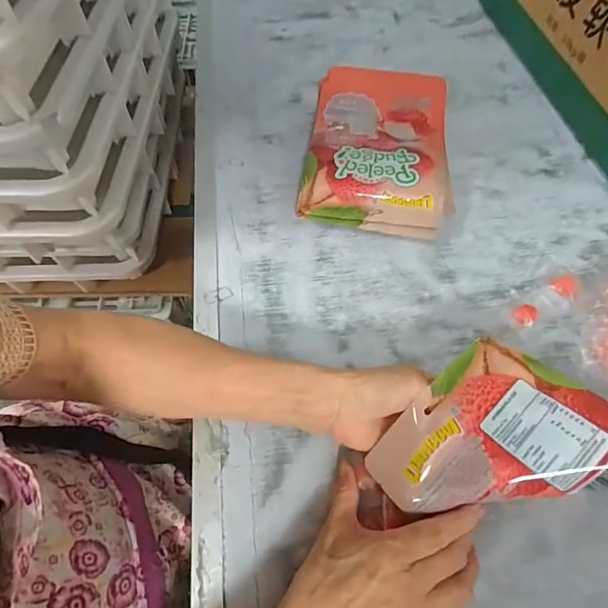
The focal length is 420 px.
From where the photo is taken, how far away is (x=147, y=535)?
1.152 feet

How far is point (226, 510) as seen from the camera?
354mm

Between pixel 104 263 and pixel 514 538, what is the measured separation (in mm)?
594

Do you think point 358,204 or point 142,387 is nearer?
point 142,387

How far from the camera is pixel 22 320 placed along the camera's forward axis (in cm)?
27.3

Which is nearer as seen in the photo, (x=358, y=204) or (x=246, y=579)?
(x=246, y=579)

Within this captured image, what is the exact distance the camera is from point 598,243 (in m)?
0.472

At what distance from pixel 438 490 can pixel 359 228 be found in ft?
0.906

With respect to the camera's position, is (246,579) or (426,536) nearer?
(426,536)

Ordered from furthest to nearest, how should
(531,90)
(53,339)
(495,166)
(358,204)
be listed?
(531,90) → (495,166) → (358,204) → (53,339)

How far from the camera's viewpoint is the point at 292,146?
0.535 metres

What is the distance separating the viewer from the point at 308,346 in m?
0.419

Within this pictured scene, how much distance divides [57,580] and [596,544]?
1.316ft

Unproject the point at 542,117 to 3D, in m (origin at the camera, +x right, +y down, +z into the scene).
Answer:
(0.318, -0.248, 0.562)

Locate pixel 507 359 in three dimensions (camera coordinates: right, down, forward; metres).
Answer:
(0.160, 0.044, 0.333)

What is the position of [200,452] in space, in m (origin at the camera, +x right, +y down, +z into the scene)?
(-0.091, 0.130, 0.372)

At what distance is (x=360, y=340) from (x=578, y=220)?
29.9 cm

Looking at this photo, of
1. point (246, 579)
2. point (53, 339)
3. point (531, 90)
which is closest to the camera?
point (53, 339)

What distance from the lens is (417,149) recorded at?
50.5cm

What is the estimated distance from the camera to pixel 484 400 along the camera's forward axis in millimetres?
319

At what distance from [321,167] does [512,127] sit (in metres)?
0.271

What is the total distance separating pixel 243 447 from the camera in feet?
1.233

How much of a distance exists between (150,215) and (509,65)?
593mm
